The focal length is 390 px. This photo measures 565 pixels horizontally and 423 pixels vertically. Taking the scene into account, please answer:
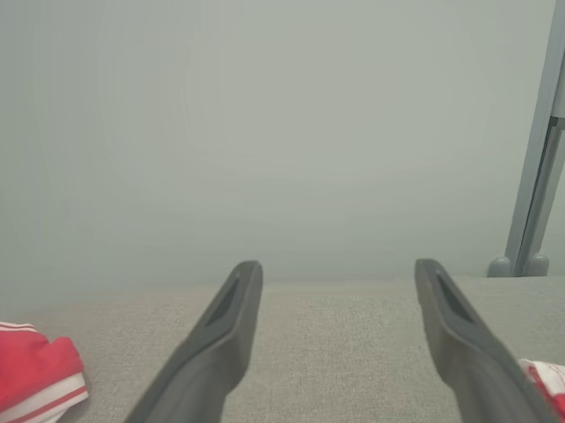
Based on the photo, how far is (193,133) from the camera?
611mm

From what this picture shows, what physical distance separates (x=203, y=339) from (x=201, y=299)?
332 millimetres

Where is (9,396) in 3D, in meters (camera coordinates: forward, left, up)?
(0.227, 0.151, -0.103)

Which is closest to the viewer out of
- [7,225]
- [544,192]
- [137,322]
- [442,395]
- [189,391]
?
[189,391]

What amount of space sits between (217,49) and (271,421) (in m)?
0.49

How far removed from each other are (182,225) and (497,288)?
48.8 cm

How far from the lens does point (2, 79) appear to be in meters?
0.60

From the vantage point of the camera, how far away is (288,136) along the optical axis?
602mm

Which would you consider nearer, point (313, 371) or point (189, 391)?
point (189, 391)

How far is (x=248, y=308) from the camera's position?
9.2cm

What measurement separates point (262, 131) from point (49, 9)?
30.7 centimetres

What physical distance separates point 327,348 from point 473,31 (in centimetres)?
49.2

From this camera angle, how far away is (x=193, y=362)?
74 millimetres

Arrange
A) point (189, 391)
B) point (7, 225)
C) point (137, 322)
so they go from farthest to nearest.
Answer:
point (7, 225)
point (137, 322)
point (189, 391)

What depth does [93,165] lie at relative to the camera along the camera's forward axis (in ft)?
2.09

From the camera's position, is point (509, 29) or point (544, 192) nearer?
point (509, 29)

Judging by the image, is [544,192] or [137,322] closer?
[137,322]

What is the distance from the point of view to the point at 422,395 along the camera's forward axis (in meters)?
0.23

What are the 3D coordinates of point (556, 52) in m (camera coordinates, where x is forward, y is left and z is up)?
(0.528, -0.402, 0.238)

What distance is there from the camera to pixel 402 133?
0.59 metres

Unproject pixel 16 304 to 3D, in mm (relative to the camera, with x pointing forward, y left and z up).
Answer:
(744, 469, -168)

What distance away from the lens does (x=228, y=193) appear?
641 millimetres

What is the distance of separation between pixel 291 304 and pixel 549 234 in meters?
0.55
